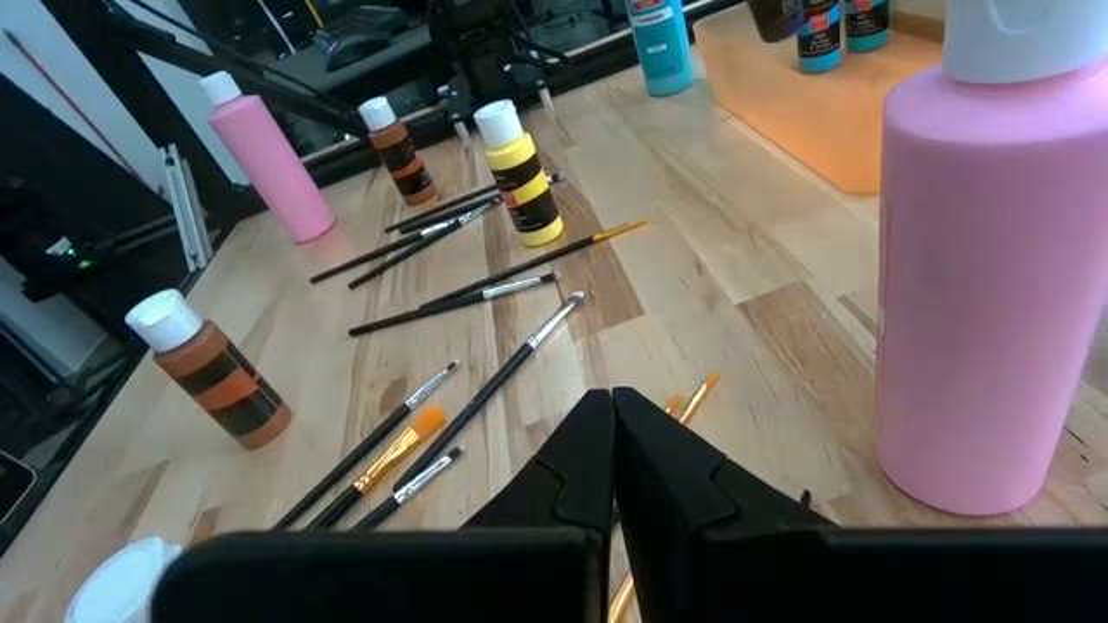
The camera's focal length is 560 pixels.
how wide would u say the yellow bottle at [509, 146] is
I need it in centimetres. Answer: 3.3
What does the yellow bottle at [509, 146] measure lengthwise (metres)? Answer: 0.101
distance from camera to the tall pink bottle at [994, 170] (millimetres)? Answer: 116
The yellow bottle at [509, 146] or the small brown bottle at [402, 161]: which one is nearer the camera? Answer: yellow bottle
